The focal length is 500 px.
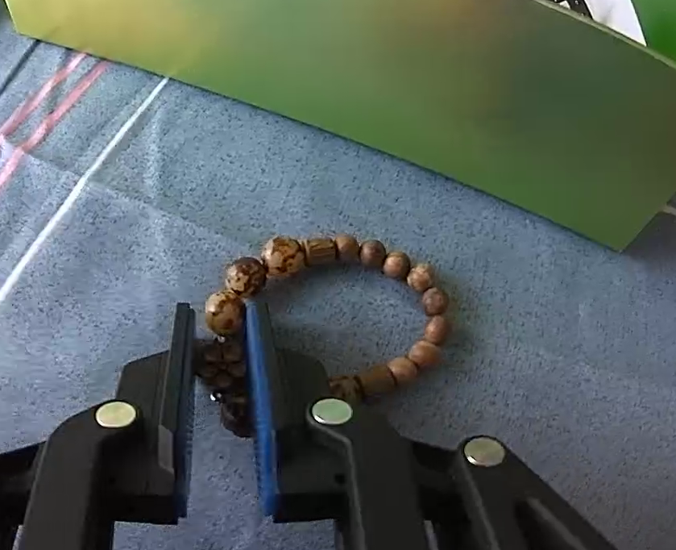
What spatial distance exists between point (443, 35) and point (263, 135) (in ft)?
0.243

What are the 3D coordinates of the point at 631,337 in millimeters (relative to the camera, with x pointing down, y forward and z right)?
(25, 148, 101)

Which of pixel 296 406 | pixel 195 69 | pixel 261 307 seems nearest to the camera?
pixel 296 406

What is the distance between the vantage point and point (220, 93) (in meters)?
0.168

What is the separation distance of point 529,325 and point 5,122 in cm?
20.1

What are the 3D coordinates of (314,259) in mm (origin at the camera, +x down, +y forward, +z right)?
(-4, 140, -7)

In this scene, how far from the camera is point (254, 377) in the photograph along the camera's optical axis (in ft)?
0.323

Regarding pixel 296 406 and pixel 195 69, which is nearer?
pixel 296 406

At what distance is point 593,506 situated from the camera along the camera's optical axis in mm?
121

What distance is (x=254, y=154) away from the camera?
0.528 ft

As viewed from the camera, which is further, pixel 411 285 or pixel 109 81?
pixel 109 81

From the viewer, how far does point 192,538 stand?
106mm

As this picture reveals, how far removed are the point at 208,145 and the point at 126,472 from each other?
119 millimetres

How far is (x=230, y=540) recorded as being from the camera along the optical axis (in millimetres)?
107

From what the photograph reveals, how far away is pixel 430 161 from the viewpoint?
0.160 m

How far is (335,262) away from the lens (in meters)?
0.145

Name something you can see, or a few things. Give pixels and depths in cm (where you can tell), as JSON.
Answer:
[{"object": "green box", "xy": [353, 56], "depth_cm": 13.5}, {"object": "brown wooden bead bracelet", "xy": [361, 306]}]

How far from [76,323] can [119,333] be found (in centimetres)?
1.4
